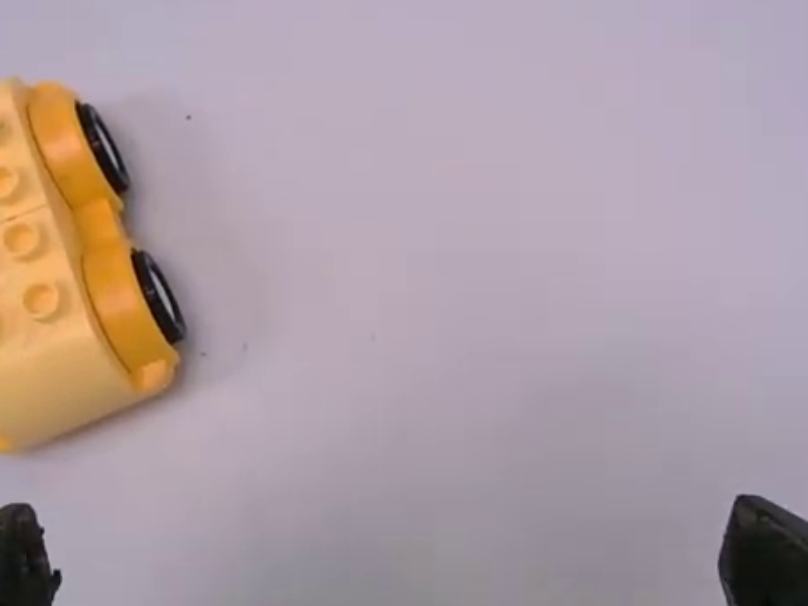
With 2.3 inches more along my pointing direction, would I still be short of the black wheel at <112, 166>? yes
